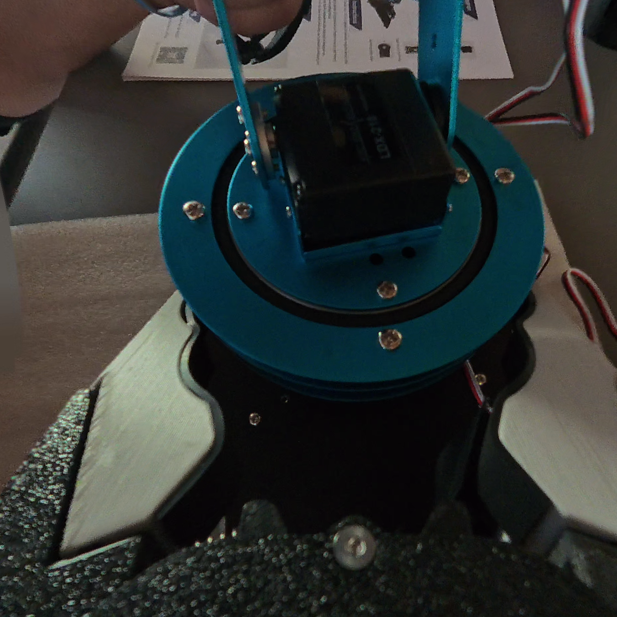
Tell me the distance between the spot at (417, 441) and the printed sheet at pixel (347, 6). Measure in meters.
0.343 m
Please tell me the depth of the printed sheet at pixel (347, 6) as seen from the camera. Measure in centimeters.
30.5 cm
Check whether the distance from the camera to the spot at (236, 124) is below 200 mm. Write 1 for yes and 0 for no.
1
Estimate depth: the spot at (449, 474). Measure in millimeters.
144 mm
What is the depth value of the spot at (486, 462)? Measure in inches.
2.7 in
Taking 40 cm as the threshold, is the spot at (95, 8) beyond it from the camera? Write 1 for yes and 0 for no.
0
